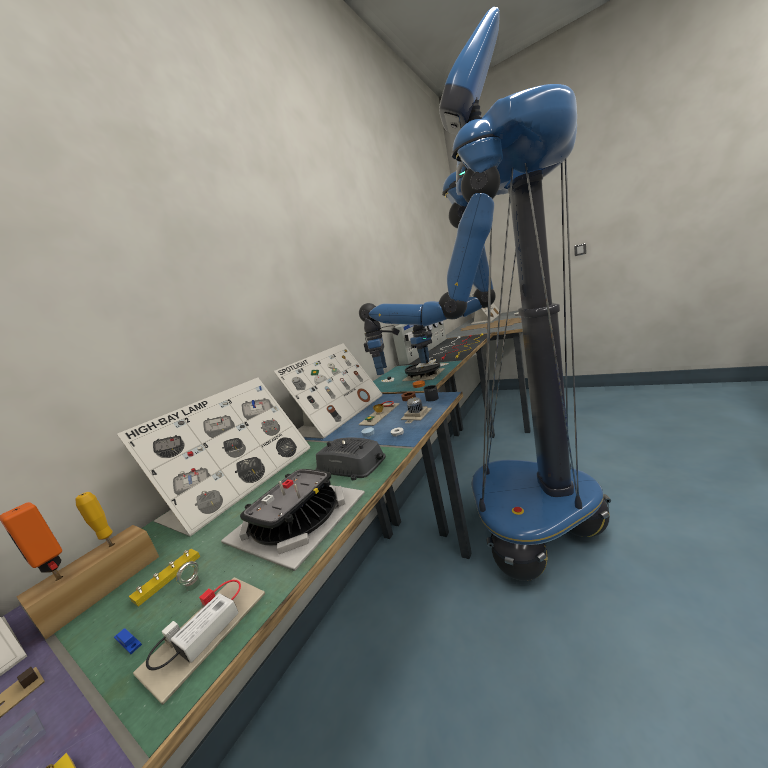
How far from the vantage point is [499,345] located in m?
3.360

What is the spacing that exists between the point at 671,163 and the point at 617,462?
2.190 meters

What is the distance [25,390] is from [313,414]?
2.341ft

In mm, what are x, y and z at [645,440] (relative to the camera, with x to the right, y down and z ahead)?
(1686, 364, 2085)

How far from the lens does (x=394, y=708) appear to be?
1041 mm

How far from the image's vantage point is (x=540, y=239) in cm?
113.6

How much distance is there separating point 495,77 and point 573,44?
55.1 centimetres

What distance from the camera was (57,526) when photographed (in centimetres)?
73.6

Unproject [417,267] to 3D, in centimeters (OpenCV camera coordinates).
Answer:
(24.5, -85.2, 236.5)

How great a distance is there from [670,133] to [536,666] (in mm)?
3315

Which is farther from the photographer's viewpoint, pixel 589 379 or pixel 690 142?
pixel 589 379

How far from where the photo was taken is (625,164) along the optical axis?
243.8 cm

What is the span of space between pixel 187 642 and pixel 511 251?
3.352 meters

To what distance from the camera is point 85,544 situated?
0.775 meters

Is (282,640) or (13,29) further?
(282,640)

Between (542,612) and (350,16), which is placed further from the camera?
(350,16)

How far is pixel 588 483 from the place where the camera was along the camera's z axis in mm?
1434

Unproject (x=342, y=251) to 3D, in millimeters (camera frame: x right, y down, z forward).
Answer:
(-211, -674, 1644)

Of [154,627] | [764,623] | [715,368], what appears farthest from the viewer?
[715,368]

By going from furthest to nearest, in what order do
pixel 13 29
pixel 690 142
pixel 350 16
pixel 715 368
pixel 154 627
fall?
pixel 715 368
pixel 690 142
pixel 350 16
pixel 13 29
pixel 154 627

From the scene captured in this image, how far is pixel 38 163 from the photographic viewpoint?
73.7cm

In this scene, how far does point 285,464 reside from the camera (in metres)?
1.009

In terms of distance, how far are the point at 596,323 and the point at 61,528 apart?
349.4cm
